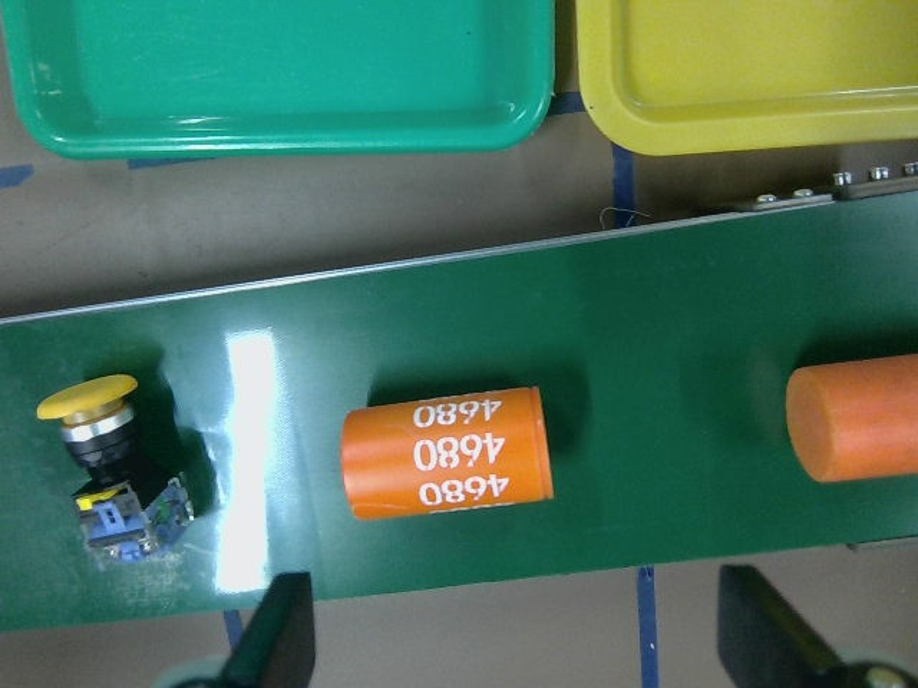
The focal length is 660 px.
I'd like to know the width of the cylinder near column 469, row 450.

about 4.3 cm

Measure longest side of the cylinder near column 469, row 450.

about 8.0 cm

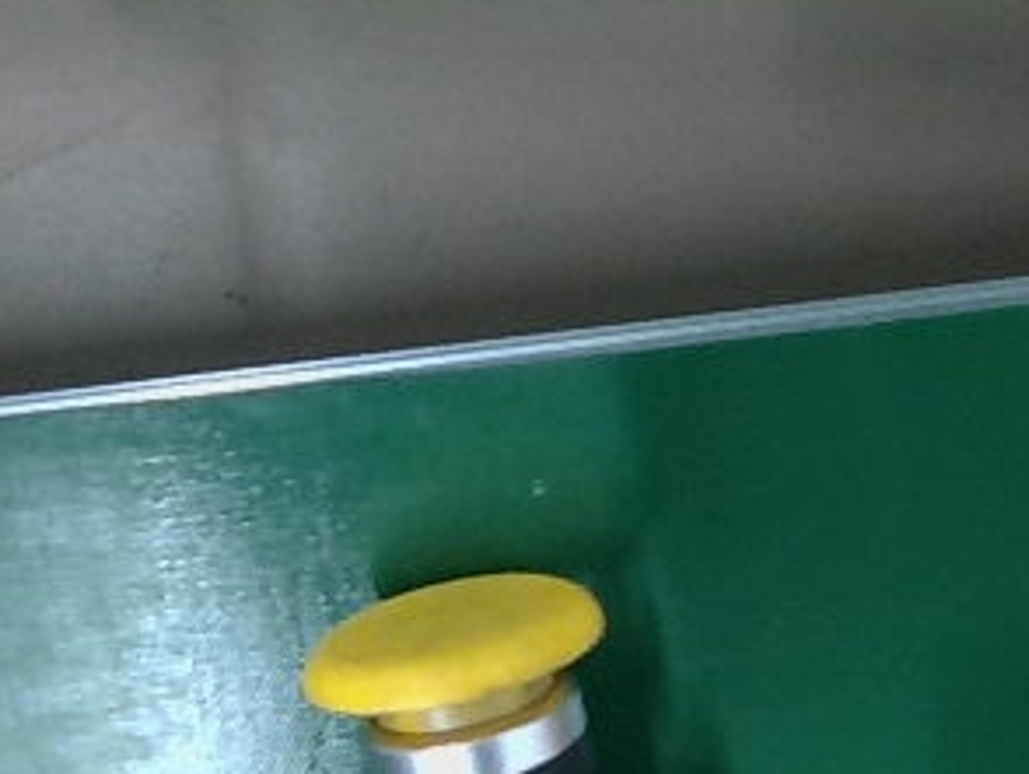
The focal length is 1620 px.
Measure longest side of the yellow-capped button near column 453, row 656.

about 3.9 cm

